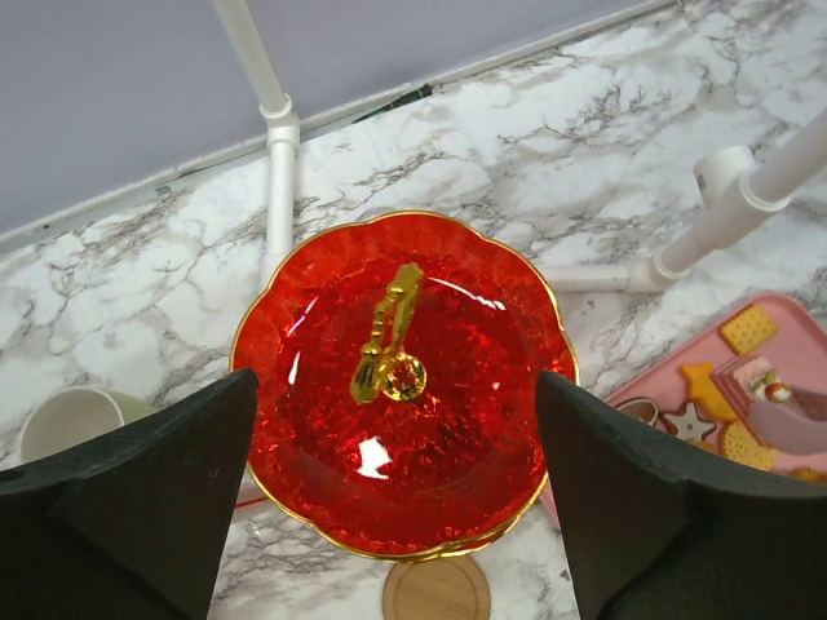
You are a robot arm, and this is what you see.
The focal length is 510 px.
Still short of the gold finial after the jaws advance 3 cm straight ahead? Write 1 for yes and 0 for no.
1

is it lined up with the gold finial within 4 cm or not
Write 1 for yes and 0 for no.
0

